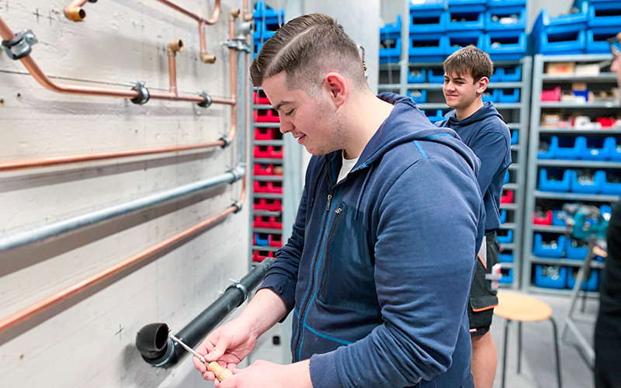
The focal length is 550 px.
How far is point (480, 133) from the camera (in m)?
1.60
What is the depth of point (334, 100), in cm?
104.1
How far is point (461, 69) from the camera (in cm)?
151.6
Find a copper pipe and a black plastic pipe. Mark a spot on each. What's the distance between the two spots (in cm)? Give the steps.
Copper pipe: at (172, 64), depth: about 159.2 cm
Black plastic pipe: at (199, 326), depth: about 151.0 cm
Difference across the image: about 74.7 cm
Depth difference = 159.2 - 151.0 = 8.2 cm
Distance = sqrt(difference across the image^2 + depth difference^2) = sqrt(74.7^2 + 8.2^2) = 75.1 cm
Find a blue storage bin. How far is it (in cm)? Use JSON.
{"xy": [560, 43], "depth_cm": 347.8}
